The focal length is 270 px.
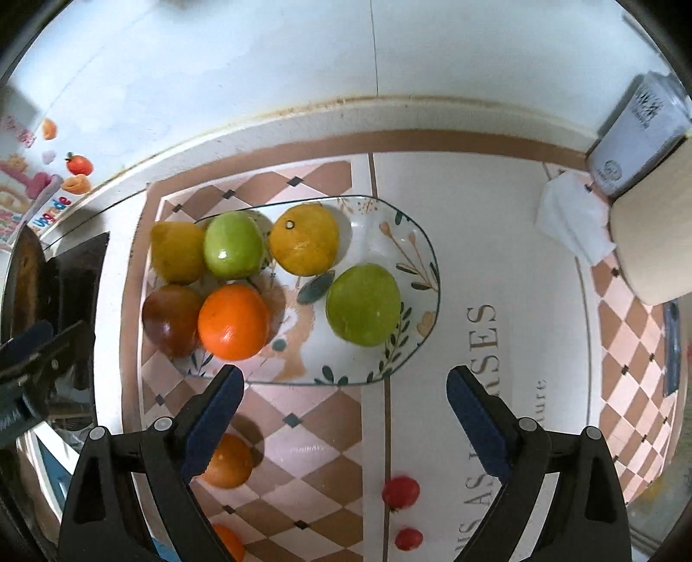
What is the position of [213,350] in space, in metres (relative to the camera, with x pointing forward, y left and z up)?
(0.187, 0.102, -0.044)

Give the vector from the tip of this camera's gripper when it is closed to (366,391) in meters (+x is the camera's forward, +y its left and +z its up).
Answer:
(0.085, -0.018, -0.046)

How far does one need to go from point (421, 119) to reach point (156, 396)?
442 mm

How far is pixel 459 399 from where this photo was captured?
0.311 feet

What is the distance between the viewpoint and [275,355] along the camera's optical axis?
8.61 inches

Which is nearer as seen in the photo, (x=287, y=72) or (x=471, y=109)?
(x=287, y=72)

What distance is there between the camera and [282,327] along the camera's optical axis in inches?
8.95

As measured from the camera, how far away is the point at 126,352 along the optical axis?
0.254 meters

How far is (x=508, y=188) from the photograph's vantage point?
9.33 inches

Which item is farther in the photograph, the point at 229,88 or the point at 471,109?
the point at 471,109

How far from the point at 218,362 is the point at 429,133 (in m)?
0.334

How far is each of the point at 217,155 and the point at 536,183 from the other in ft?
1.308

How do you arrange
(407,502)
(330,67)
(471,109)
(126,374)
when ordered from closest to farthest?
(407,502) < (330,67) < (471,109) < (126,374)

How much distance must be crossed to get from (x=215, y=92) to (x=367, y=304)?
10.64 inches

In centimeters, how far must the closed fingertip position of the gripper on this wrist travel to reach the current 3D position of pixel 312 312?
10.4

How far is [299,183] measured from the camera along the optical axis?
0.879 feet

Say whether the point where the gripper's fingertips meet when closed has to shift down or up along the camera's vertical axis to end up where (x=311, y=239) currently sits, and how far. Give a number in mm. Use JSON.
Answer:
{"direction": "up", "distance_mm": 75}

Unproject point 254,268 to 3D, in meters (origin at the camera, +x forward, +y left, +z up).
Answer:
(0.213, 0.074, 0.021)

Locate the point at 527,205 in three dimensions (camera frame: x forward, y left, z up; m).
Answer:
(0.230, -0.200, 0.096)

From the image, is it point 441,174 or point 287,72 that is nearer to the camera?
point 287,72

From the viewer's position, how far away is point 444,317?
0.718ft

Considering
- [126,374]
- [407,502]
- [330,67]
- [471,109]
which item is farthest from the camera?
[126,374]

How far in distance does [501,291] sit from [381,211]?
0.132 metres

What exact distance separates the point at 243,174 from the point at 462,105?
270 mm

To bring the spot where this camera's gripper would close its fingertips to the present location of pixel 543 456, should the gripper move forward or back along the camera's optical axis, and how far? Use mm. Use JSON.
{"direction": "back", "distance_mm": 81}

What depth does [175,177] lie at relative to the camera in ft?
0.992

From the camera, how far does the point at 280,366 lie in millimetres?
210
